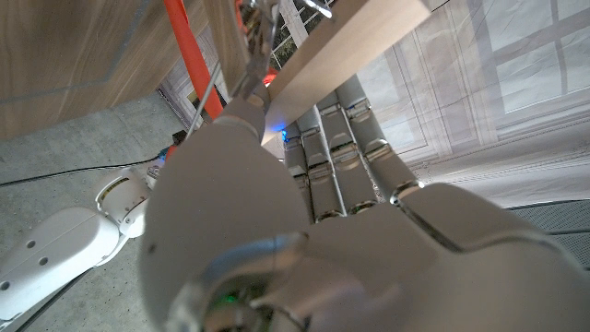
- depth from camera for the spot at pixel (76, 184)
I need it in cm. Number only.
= 65.7
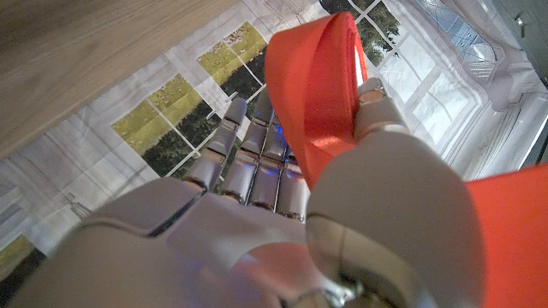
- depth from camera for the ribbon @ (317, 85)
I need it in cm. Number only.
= 9.6
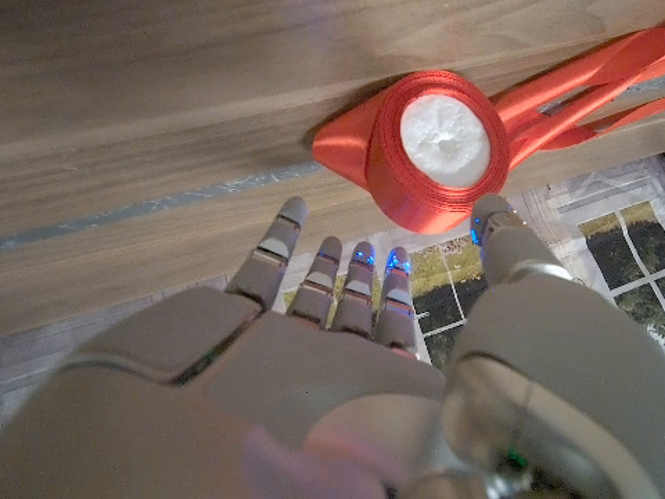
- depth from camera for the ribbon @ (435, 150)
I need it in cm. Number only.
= 17.7
